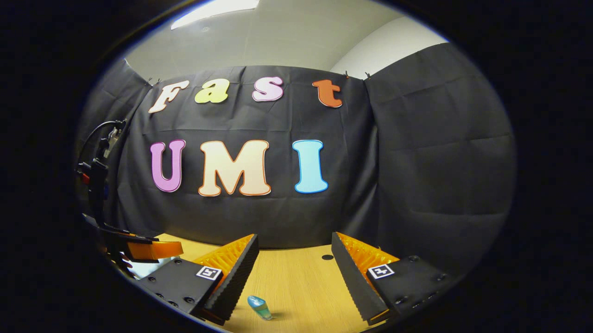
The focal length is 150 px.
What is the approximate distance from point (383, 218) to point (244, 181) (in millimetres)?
837

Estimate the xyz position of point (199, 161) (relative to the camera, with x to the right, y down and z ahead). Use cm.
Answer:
(-51.7, -5.9, 68.2)

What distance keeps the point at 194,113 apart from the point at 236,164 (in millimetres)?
533

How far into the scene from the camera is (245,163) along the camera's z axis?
0.732 metres

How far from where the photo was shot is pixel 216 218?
65.9 centimetres

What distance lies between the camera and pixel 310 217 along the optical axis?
736 millimetres

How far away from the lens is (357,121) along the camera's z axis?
91.2 centimetres

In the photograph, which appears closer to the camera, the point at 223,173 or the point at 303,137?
the point at 223,173

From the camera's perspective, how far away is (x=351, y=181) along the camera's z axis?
81.5 cm

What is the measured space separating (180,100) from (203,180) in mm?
749

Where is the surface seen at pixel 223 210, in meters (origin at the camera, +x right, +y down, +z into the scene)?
(-0.368, 0.223, 0.670)

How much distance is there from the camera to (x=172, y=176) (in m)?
0.626

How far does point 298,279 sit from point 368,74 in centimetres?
198.9

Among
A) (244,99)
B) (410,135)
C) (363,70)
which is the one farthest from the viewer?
(363,70)

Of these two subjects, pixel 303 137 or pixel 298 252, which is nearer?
pixel 298 252

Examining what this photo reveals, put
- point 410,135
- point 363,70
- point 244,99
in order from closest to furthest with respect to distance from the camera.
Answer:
point 410,135, point 244,99, point 363,70

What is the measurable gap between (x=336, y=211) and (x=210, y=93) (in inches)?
47.75

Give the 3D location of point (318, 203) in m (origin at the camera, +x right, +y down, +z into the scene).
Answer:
(0.115, 0.187, 0.751)

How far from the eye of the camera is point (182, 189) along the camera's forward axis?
0.636 meters

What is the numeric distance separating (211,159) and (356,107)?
3.400 feet

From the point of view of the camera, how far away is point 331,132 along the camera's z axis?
2.827 feet

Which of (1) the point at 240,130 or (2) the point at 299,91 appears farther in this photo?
(2) the point at 299,91

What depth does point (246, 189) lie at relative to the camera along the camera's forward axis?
27.79 inches
